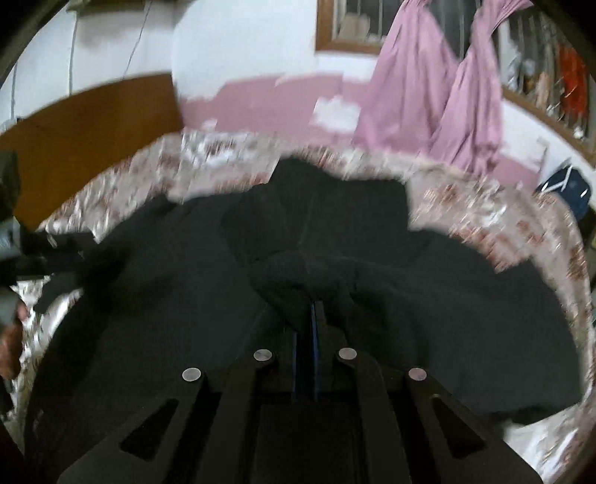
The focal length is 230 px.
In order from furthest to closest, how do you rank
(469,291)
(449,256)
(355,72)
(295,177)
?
(355,72)
(295,177)
(449,256)
(469,291)

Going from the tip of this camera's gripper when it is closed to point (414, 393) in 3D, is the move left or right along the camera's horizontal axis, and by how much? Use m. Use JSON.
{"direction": "right", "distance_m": 0.033}

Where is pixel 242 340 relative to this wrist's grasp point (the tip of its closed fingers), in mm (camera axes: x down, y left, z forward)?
(31, 44, 32)

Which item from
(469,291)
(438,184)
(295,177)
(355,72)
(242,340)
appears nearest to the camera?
(242,340)

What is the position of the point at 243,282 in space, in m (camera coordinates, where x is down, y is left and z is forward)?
(0.030, 0.053, 0.213)

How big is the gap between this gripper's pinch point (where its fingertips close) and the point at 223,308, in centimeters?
8.8

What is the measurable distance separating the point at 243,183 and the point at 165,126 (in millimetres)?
979

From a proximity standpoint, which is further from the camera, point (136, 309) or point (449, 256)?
point (449, 256)

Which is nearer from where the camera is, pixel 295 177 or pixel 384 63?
pixel 295 177

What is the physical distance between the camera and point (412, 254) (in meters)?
0.233

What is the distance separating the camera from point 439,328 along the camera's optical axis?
0.153 meters

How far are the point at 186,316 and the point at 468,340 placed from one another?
242 millimetres

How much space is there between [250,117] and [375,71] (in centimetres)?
64.8

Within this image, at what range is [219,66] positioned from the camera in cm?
85.1

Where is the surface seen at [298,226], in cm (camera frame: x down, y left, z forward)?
(-3.2, 0.2, 29.4)

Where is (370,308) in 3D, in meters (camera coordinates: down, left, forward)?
(0.044, -0.054, 0.166)

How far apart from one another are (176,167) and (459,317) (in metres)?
0.982

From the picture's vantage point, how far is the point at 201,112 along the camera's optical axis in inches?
41.24

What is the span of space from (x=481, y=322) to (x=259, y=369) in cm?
20.0

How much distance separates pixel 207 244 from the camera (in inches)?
10.06

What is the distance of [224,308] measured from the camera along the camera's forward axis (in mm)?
186

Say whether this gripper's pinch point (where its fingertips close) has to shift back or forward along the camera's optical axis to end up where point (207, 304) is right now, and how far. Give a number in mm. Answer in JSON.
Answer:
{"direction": "forward", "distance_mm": 59}

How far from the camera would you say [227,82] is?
2.970 feet

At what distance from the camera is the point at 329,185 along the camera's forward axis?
0.319 m

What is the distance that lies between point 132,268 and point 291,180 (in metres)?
0.250

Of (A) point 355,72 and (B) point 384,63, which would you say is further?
(A) point 355,72

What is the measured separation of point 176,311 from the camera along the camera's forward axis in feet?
0.590
